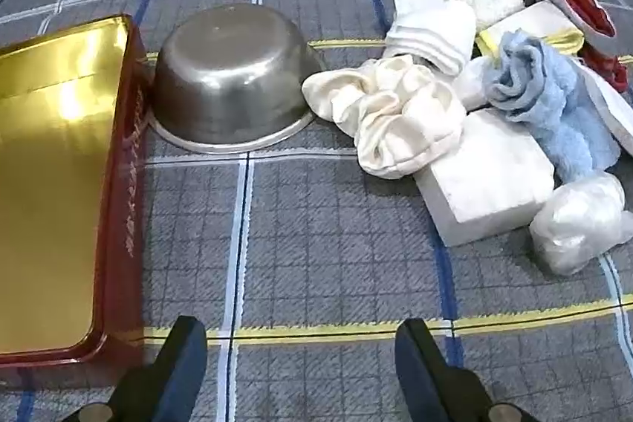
Set the gripper width for the steel bowl at pixel (229, 85): how wide is it (cm)? Round it.
9
Figure out whether the blue towel at pixel (549, 100) or the open gold-lined red tin at pixel (3, 189) is nearer the camera.
blue towel
Work out how far the white foam block at pixel (489, 178) is from the open gold-lined red tin at pixel (3, 189). Report lengths in cm. Round it.
30
